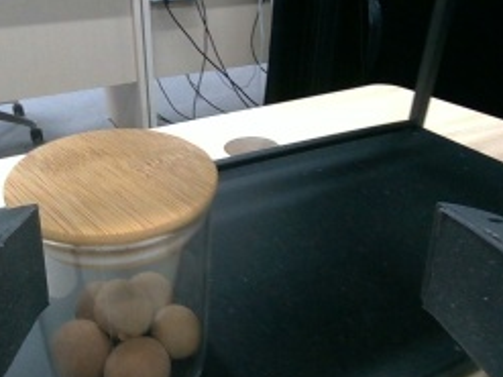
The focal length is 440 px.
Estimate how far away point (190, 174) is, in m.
0.143
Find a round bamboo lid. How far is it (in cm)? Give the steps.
Location: (119, 184)
Edge pixels: (5, 186), (214, 186)
Apparent size = 214 - 5 = 209 px
True size ~ 6.4 cm
Distance from the camera = focal length * true size / apparent size = 440 * 6.4 / 209 = 13.5 cm
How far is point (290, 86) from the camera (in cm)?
145.1
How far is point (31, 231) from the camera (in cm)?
9.1
